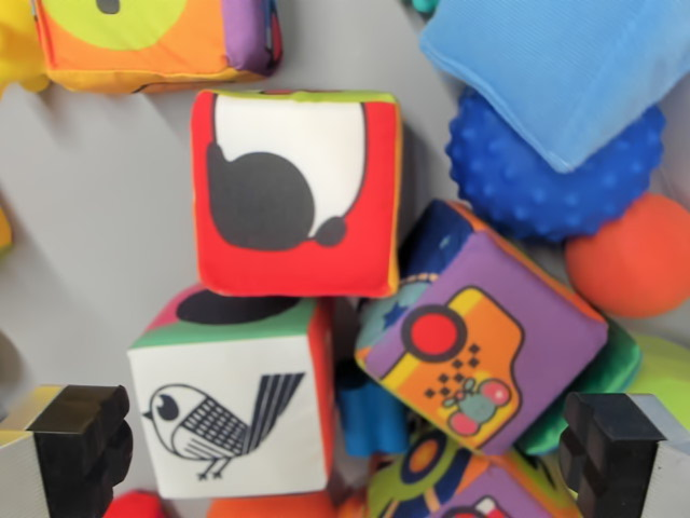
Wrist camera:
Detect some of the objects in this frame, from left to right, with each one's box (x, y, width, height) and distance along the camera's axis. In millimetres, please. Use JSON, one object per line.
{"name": "yellow toy", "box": [0, 0, 50, 95], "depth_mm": 230}
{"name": "white bird fabric cube", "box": [129, 286, 204, 213], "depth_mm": 235}
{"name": "blue plastic toy", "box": [336, 360, 74, 96], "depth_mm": 290}
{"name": "light blue fabric cube", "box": [422, 0, 268, 172], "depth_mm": 169}
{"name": "blue plastic toy", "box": [446, 91, 219, 151], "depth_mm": 216}
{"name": "green toy", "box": [518, 321, 136, 134], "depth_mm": 237}
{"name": "orange ball", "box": [565, 193, 125, 124], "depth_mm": 240}

